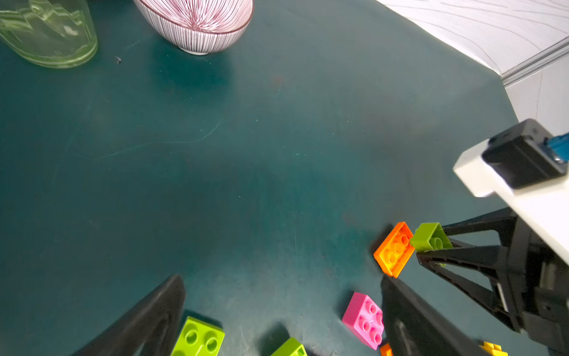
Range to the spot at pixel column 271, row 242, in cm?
The z-distance from the camera to the spot at pixel column 271, row 242 is 19.9 centimeters.
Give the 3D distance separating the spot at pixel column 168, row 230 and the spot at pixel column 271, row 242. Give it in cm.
The real-world distance between the spot at pixel column 168, row 230 and the spot at pixel column 271, row 242 is approximately 9.0 centimeters.
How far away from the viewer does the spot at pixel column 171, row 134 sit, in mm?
From the lens, the spot at pixel column 171, row 134 is about 190 millimeters away.
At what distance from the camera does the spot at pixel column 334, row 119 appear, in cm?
The depth of the spot at pixel column 334, row 119 is 27.9 centimeters.
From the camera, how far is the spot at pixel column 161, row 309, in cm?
The spot at pixel column 161, row 309 lies at roughly 8.0 centimeters from the camera.
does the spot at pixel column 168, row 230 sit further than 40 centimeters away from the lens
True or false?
false
